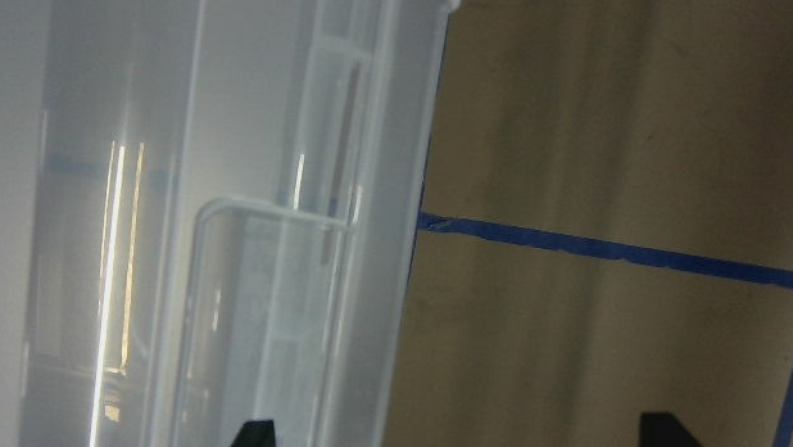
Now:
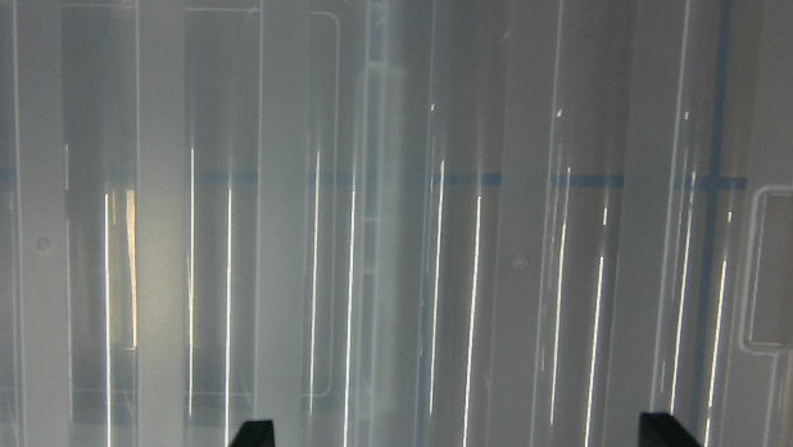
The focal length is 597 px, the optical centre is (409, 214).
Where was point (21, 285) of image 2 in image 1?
out of view
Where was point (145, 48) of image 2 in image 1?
out of view
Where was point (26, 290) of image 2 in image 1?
out of view
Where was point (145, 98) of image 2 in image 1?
out of view
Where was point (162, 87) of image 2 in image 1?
out of view
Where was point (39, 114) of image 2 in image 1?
out of view
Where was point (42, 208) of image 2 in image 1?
out of view
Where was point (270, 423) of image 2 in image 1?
on the gripper
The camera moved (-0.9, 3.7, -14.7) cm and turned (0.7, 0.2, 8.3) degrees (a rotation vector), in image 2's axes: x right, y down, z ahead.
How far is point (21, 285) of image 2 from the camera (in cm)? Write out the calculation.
Same point in image 1: out of view, so can't triangulate
Depth by eye ≈ 32.6 cm
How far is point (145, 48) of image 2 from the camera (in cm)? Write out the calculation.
Same point in image 1: out of view, so can't triangulate
Depth by eye ≈ 31.3 cm
